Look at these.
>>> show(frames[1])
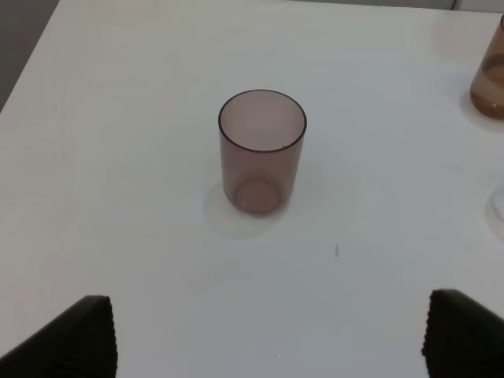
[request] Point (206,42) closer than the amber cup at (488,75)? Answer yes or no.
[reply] No.
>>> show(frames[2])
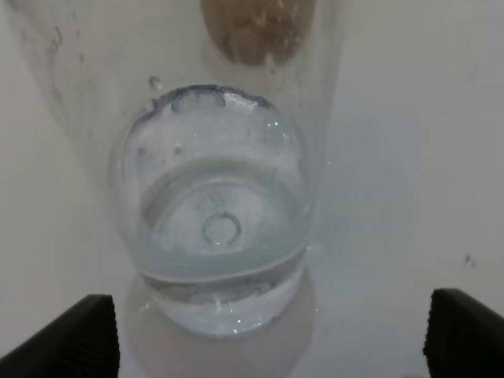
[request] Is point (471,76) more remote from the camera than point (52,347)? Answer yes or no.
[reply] Yes.
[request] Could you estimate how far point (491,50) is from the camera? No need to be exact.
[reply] About 227 millimetres.
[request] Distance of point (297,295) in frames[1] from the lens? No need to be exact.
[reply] About 369 millimetres.
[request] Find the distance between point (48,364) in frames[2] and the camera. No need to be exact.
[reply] About 83 millimetres.
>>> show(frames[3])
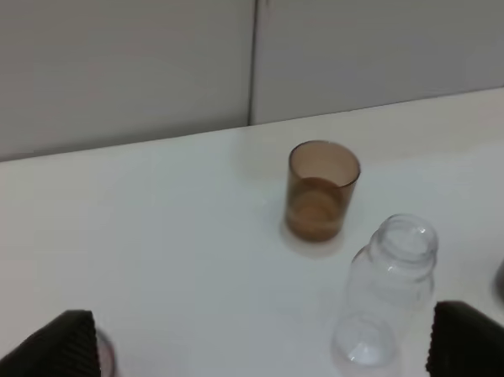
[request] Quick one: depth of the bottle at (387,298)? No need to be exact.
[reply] About 351 millimetres.
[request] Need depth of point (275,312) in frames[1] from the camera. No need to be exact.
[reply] About 360 millimetres.
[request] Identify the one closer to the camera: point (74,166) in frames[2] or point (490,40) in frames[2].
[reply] Point (74,166) in frames[2].
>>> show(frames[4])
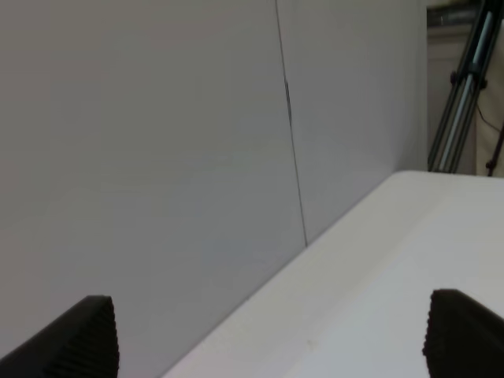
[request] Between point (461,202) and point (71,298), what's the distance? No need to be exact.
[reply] About 518 millimetres.
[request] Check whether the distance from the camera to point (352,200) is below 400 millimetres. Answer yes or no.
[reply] No.
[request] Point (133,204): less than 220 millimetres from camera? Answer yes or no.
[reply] No.
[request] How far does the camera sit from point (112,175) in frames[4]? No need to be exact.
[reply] About 388 millimetres.
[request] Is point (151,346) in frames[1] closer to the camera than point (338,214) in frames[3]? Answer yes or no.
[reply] Yes.
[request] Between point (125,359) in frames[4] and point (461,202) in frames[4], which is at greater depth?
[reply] Point (461,202) in frames[4].
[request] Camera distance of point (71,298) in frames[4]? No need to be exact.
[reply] About 370 millimetres.
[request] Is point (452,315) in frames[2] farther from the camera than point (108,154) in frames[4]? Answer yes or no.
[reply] No.
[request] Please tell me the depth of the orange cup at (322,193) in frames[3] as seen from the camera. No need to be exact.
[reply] About 458 millimetres.
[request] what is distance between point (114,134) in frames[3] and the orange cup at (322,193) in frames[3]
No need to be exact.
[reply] About 272 millimetres.
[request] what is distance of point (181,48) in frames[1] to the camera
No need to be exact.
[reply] About 550 millimetres.
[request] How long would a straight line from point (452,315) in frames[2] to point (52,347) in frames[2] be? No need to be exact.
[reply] About 80 millimetres.
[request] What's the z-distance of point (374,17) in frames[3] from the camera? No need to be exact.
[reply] About 598 millimetres.
